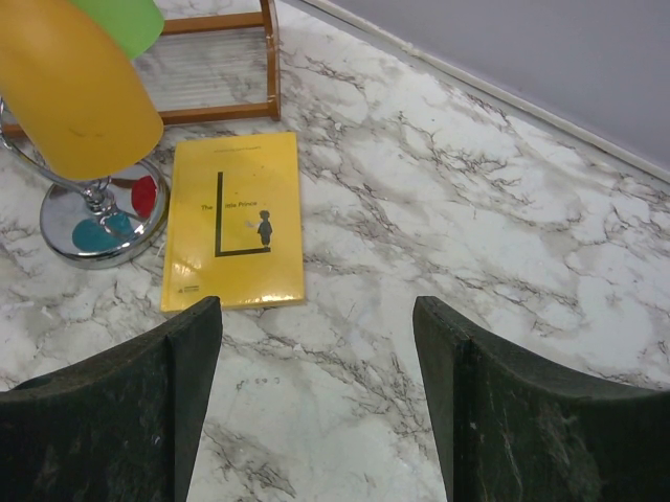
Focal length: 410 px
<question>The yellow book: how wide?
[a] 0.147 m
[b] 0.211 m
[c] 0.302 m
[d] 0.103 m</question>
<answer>a</answer>
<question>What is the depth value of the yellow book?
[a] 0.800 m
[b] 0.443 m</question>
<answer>b</answer>
